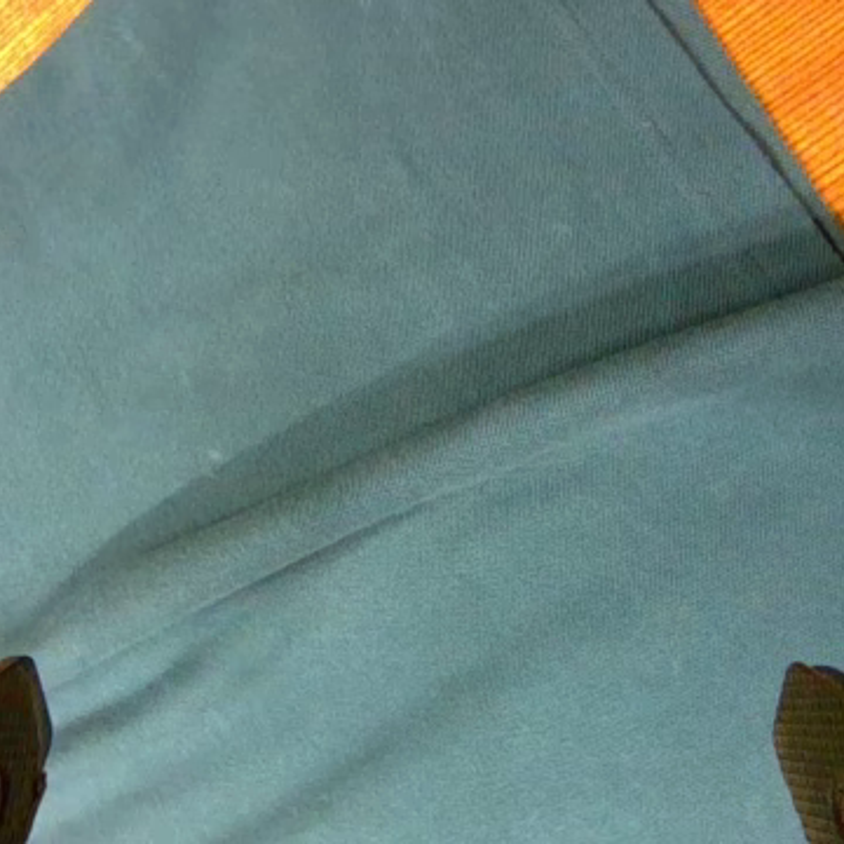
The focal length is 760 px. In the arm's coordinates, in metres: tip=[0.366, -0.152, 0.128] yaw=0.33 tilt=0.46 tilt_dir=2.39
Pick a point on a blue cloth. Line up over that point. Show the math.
Blue cloth: pixel (406, 423)
Spot straight below the gripper: (534, 525)
Offset right in the picture ≈ -0.040 m
Offset up in the picture ≈ 0.029 m
Picture right, in the arm's axes = (cos(yaw), sin(yaw)) = (cos(0.33), sin(0.33)) = (0.946, 0.324)
Picture up, in the arm's axes = (-sin(yaw), cos(yaw)) = (-0.324, 0.946)
Move = offset right * picture right + offset up * picture up = -0.040 * (0.946, 0.324) + 0.029 * (-0.324, 0.946) = (-0.047, 0.014) m
Target = tip + move = (0.366, -0.152) + (-0.047, 0.014) = (0.319, -0.138) m
Distance to move = sqrt((-0.047)^2 + 0.014^2) = 0.049 m
Lined up to begin with (within 0.02 m)? 0.049 >= 0.02, so no
